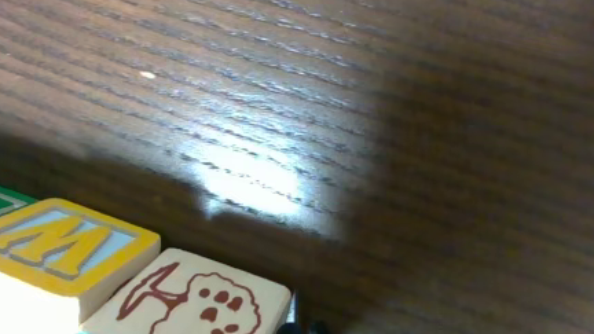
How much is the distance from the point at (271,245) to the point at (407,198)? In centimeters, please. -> Approximately 3.0 centimeters
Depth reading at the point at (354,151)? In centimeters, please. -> Approximately 8.6 centimeters
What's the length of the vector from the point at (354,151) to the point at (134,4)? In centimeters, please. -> Approximately 5.2 centimeters
